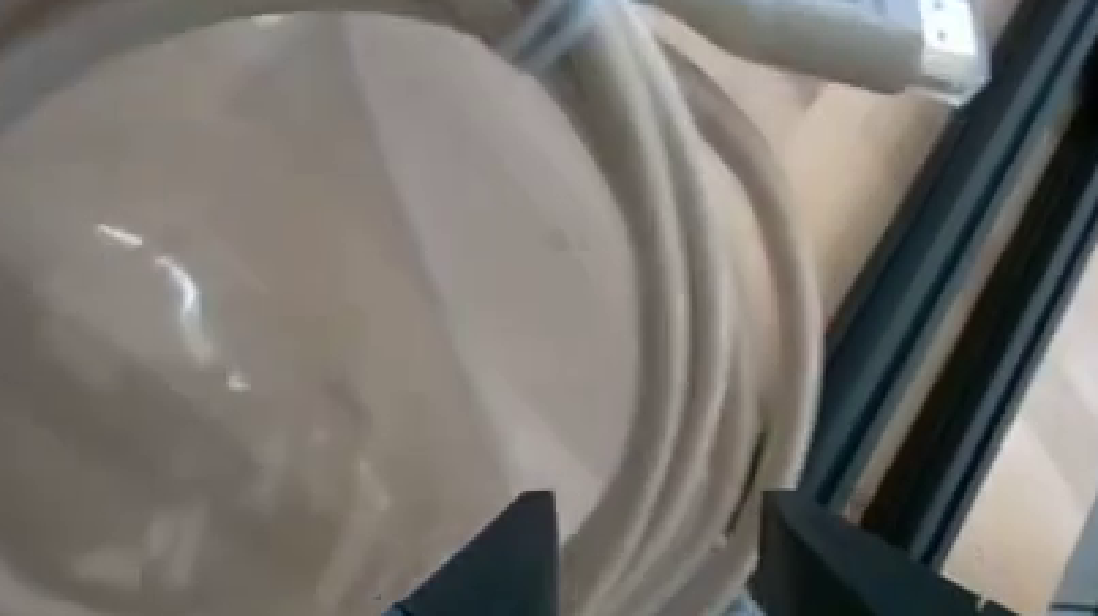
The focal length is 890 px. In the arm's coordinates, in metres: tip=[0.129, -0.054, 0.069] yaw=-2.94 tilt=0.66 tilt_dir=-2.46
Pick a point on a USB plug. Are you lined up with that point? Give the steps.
USB plug: pixel (873, 12)
Going straight down, the gripper lands at: (604, 514)
Gap right in the picture ~ 0.031 m
Gap up in the picture ~ 0.069 m
Picture right, in the arm's axes = (cos(yaw), sin(yaw)) = (cos(-2.94), sin(-2.94)) = (-0.980, -0.200)
Picture up, in the arm's axes = (-sin(yaw), cos(yaw)) = (0.200, -0.980)
Move = gap right * picture right + gap up * picture up = 0.031 * (-0.980, -0.200) + 0.069 * (0.200, -0.980) = (-0.017, -0.074) m
New position = tip + move = (0.129, -0.054) + (-0.017, -0.074) = (0.112, -0.128) m
Distance to move = sqrt((-0.017)**2 + (-0.074)**2) = 0.076 m
Lined up (within 0.02 m)? 0.076 >= 0.02, so no
